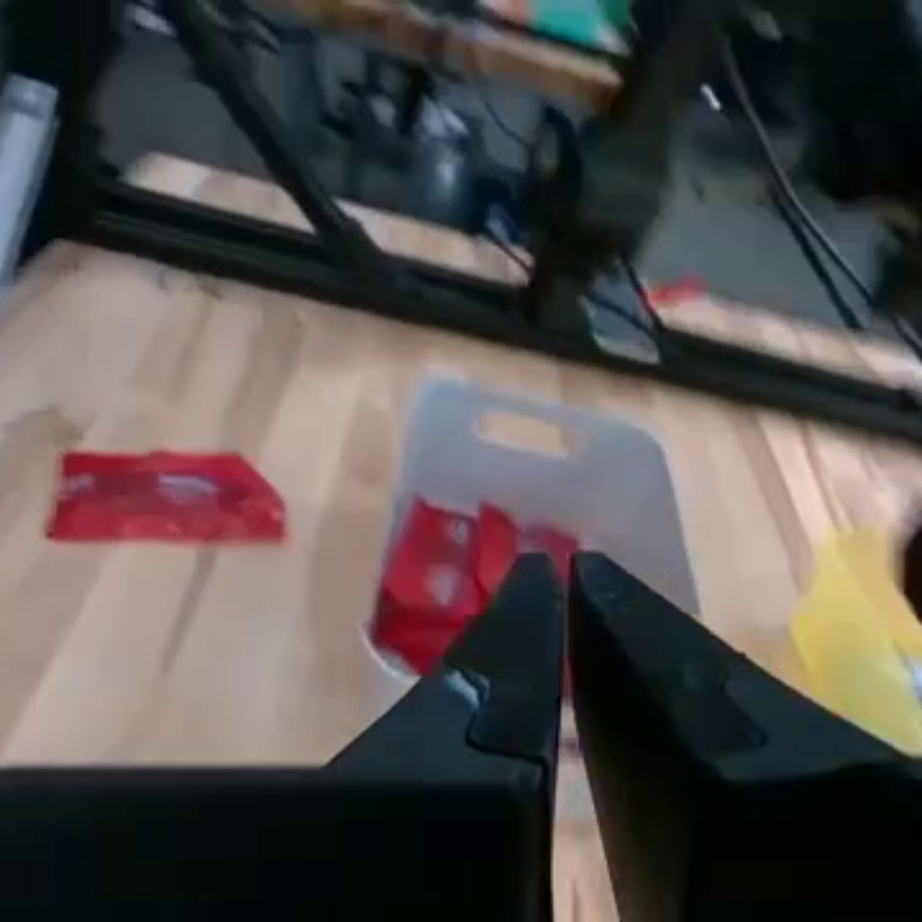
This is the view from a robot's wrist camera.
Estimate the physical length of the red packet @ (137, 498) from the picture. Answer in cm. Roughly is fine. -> 10 centimeters.
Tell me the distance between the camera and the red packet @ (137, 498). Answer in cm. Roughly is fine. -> 41 centimeters.
